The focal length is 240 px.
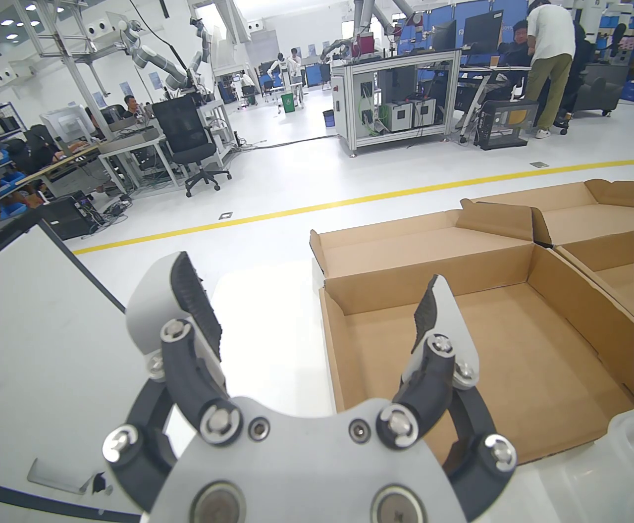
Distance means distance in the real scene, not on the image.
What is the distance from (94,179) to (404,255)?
15.351ft

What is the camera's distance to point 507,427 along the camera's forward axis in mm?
221

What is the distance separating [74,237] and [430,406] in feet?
13.353

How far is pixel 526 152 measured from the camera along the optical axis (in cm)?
233.4

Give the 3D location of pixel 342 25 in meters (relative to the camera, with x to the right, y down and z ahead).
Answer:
(0.672, -4.805, 4.453)

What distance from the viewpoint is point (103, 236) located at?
262.6 centimetres

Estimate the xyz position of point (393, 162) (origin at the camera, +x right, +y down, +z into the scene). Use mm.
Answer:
(960, -1164, 2655)

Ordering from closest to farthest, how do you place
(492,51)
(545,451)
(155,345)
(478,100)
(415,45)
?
(155,345)
(545,451)
(492,51)
(478,100)
(415,45)

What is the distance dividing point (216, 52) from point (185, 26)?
0.944 m

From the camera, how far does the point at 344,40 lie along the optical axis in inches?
115.97

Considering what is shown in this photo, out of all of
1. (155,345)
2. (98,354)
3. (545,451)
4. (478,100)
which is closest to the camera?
(155,345)

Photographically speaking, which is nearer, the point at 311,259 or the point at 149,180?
the point at 311,259

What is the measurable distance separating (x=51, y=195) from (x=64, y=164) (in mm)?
521

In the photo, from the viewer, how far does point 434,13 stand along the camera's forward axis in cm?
281.6

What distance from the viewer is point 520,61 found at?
2.217 m

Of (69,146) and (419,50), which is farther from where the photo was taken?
(69,146)

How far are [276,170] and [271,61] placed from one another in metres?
4.507

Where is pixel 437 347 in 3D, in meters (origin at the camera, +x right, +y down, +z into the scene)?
(0.043, 0.028, 0.078)

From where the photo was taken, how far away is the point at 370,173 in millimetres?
2555

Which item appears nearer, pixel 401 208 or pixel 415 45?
pixel 401 208

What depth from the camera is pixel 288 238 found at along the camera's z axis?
1.910 meters

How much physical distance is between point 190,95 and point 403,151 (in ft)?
8.754

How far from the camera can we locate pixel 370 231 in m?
0.564
